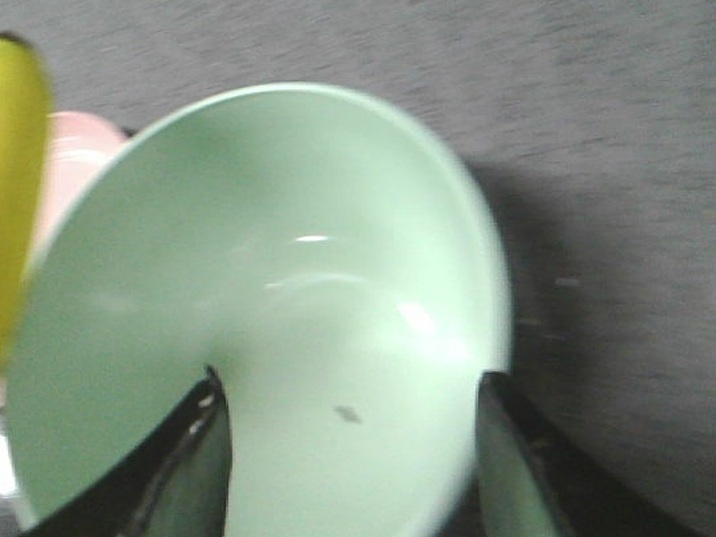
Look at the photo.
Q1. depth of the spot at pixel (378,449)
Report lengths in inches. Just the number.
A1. 10.7

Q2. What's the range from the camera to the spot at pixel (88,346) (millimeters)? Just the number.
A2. 284

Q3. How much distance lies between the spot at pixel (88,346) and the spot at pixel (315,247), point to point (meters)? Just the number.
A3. 0.110

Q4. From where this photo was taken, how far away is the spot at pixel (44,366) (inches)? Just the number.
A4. 10.5

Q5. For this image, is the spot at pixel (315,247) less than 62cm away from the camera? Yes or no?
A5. yes

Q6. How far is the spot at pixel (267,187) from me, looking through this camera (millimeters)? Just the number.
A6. 297

